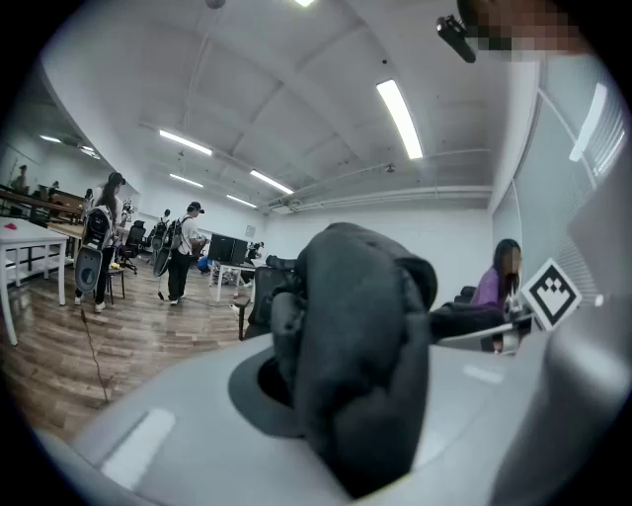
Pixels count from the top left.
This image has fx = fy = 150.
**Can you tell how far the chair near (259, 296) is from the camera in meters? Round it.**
1.3

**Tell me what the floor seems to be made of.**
Wood or wood-look planks

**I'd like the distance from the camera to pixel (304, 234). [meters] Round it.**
5.1

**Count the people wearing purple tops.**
One

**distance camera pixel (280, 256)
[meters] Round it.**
5.7

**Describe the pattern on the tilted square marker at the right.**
It is a black-and-white pattern of blocky squares inside a black border.

